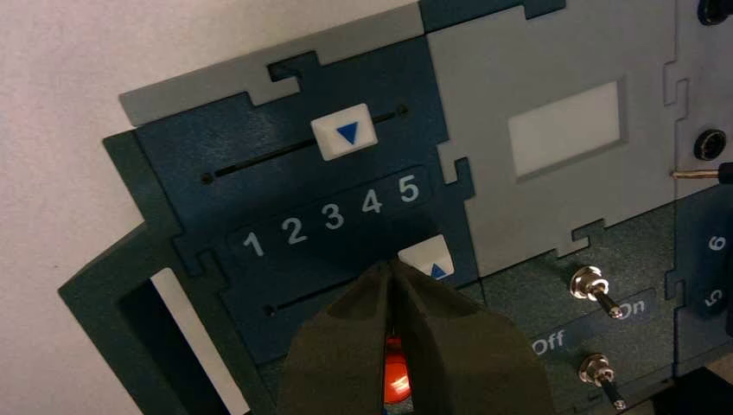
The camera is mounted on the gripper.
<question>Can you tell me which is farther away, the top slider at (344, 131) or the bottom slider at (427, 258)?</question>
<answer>That would be the bottom slider.</answer>
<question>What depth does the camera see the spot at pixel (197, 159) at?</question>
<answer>It's 4.8 in away.</answer>
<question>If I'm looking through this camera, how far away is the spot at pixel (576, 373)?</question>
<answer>The camera is 7.5 in from the spot at pixel (576, 373).</answer>
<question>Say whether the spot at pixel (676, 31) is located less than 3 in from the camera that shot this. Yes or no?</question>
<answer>No.</answer>
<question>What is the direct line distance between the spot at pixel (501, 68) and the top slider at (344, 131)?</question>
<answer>Looks like 2.6 in.</answer>
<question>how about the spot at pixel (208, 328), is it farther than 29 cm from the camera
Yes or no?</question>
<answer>No.</answer>
